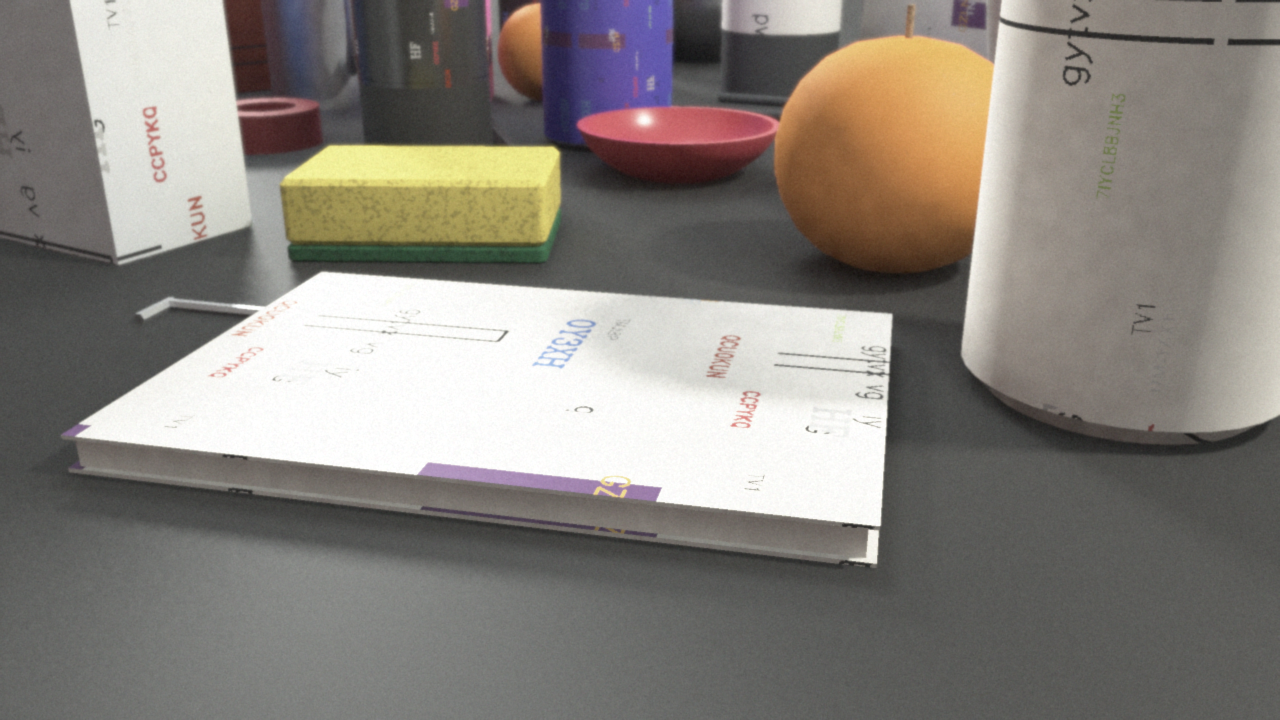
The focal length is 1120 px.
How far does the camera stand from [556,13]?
0.540m

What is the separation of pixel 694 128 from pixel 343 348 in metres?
0.298

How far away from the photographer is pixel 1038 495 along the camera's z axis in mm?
237

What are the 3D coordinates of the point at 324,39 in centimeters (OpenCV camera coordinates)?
(-18.6, -18.9, 66.2)

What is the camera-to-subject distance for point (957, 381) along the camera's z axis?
0.962 feet

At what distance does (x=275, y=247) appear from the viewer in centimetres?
40.7

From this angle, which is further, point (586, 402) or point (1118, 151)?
point (586, 402)

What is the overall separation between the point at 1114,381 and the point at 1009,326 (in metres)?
0.027

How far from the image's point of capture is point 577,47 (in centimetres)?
53.9

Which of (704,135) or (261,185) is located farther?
(704,135)

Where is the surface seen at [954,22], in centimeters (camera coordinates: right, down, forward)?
(19.1, -20.5, 68.1)

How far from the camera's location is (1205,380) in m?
0.246

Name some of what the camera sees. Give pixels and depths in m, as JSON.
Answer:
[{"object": "book", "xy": [531, 413], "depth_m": 0.253}, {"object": "hex key", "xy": [194, 307], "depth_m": 0.341}]

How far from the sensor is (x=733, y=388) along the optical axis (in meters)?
0.266

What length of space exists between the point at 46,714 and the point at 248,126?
0.427 metres

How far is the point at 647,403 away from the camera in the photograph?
0.258 m

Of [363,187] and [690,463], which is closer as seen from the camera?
[690,463]

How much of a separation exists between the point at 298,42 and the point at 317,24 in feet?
0.054
